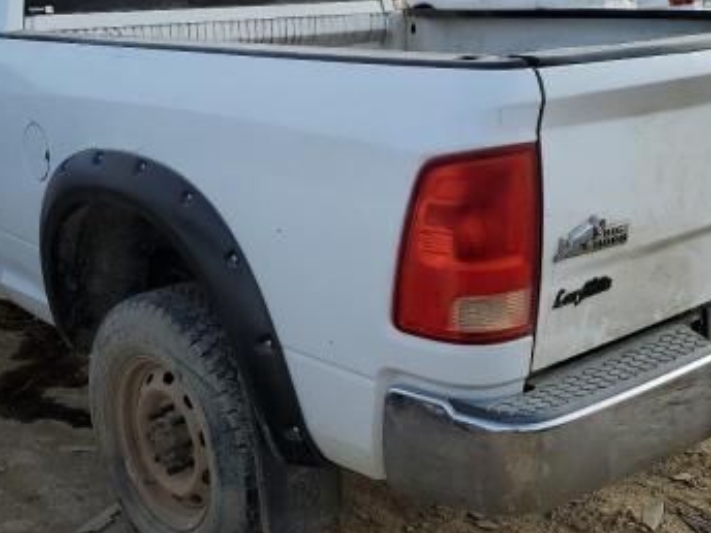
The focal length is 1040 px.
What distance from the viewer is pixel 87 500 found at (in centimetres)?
345

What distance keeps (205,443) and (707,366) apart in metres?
1.25

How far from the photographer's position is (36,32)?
3328mm

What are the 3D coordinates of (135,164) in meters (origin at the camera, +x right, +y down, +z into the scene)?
(-0.58, -0.27, 2.71)

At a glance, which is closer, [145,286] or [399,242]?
[399,242]

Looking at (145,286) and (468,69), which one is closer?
(468,69)

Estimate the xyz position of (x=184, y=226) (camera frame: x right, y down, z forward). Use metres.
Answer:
(-0.42, -0.10, 2.55)

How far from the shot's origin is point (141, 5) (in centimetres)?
377

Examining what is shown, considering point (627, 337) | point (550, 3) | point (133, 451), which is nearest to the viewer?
point (627, 337)

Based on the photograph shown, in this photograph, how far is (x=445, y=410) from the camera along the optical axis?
2.09 m

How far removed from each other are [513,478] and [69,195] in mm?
1551

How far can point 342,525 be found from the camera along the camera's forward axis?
3316 mm

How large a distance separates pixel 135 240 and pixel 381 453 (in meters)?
1.25

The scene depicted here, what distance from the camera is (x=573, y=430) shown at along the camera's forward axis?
2.10 m

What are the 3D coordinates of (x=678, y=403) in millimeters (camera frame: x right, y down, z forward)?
(703, 297, 2302)

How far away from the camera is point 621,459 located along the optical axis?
2231mm

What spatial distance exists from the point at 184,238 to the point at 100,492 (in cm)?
133

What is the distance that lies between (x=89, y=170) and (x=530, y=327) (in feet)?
4.46

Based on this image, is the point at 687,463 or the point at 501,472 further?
the point at 687,463

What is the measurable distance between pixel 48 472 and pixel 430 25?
2.46 meters

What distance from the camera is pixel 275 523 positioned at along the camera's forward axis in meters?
2.67

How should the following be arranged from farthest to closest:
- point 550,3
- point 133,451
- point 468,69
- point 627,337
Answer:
point 550,3 → point 133,451 → point 627,337 → point 468,69

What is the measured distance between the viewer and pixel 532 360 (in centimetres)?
216
